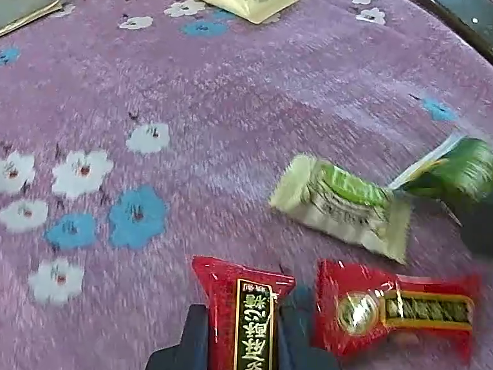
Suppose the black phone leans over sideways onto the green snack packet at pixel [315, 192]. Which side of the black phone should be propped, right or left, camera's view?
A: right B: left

B

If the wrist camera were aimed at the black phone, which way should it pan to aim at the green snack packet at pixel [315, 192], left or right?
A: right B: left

B

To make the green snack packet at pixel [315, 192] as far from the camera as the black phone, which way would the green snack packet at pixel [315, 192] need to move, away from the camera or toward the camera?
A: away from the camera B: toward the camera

A

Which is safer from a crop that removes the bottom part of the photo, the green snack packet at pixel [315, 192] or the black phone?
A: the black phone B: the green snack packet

A

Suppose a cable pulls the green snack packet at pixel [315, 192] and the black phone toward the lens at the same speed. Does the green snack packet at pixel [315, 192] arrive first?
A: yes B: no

A

